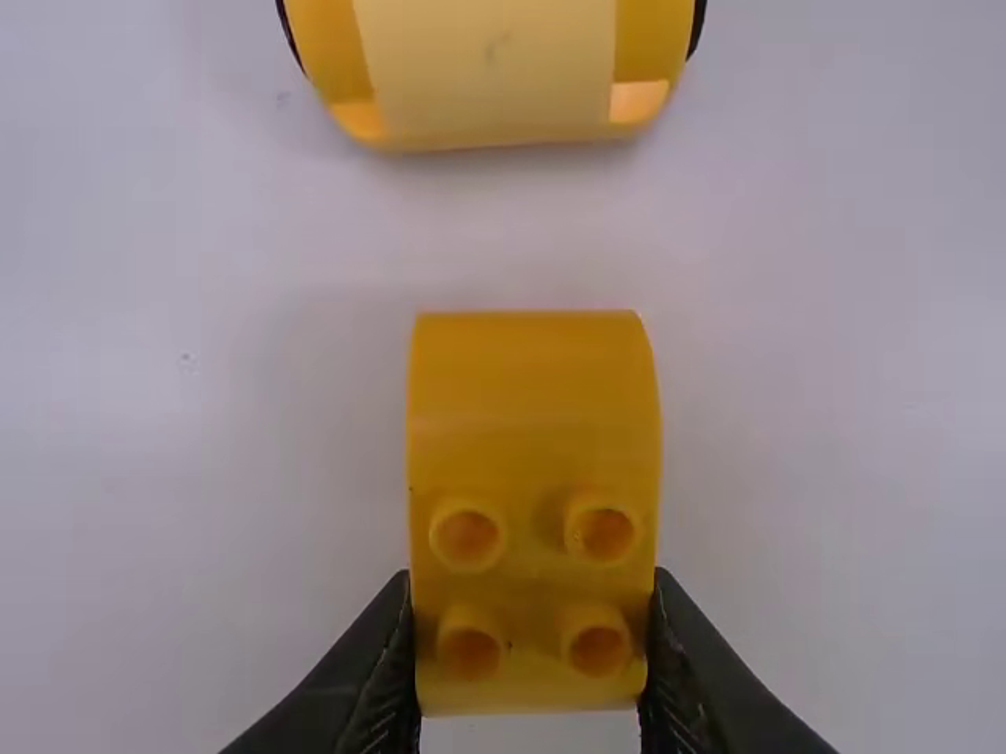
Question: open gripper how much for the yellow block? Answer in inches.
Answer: ~1.2 inches.

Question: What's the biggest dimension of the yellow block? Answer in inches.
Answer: ~2.1 inches.

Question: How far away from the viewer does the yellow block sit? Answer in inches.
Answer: ~2.9 inches.

